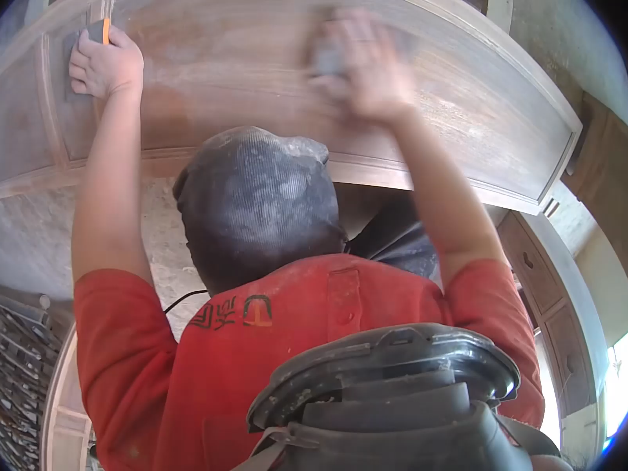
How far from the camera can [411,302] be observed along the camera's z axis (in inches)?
7.29

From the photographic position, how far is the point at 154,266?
0.711 m

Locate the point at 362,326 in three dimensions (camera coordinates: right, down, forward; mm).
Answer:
(38, 70, 176)

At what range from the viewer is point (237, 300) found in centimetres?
18.9

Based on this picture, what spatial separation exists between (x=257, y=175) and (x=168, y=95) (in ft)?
0.710

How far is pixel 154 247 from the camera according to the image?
0.650 m

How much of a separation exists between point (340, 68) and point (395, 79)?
0.073 metres

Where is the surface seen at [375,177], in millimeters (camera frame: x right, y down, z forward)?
(102, -96, 384)

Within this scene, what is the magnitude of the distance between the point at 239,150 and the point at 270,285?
0.116 metres

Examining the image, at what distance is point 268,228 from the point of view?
20.3cm

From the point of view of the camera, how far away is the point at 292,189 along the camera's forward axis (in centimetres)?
20.4

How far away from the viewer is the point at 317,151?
0.827ft

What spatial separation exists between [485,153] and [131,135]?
58.3cm

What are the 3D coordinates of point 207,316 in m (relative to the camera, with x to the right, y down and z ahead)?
(-0.089, 0.069, 0.181)

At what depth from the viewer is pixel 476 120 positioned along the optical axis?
0.323 metres

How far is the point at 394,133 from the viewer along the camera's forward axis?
29.0 centimetres
